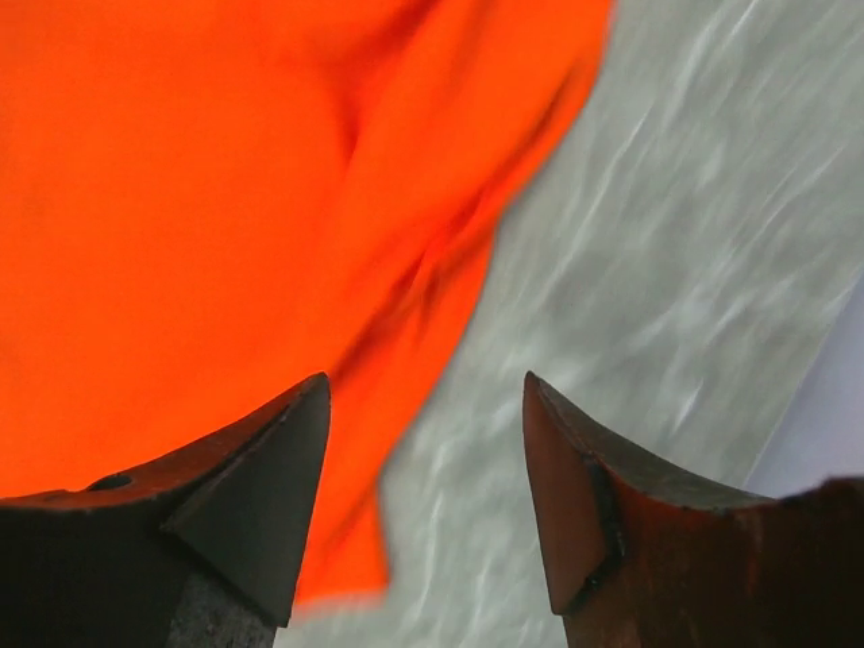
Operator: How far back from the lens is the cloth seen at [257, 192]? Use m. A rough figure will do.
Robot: 0.27 m
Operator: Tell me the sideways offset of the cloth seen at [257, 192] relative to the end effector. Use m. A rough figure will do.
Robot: Left by 0.09 m
